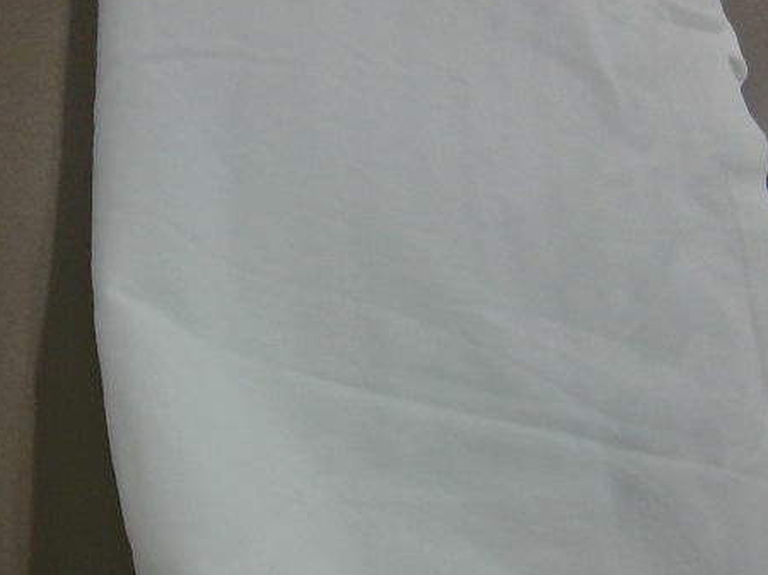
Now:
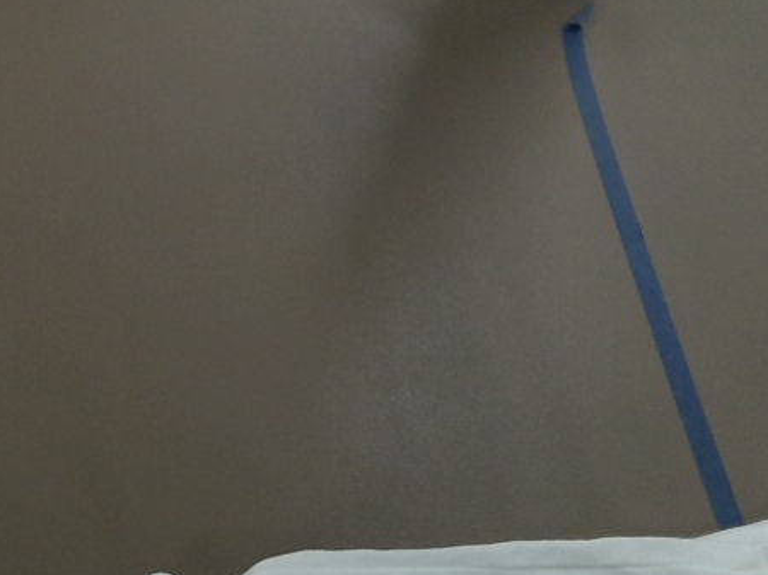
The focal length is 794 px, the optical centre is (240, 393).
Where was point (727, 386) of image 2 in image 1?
out of view
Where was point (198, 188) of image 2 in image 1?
out of view
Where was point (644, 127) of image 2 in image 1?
out of view
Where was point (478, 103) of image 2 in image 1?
out of view
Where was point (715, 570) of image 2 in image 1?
out of view
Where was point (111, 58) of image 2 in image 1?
out of view
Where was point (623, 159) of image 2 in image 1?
out of view
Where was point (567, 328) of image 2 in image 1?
out of view
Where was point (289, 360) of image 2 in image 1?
out of view
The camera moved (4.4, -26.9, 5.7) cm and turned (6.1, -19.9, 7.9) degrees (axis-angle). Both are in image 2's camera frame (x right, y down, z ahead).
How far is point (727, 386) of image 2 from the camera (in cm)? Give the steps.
In image 1: out of view, so can't triangulate
Depth by eye ~ 28.4 cm
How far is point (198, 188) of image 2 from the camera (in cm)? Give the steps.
In image 1: out of view, so can't triangulate
Depth by eye ~ 28.7 cm
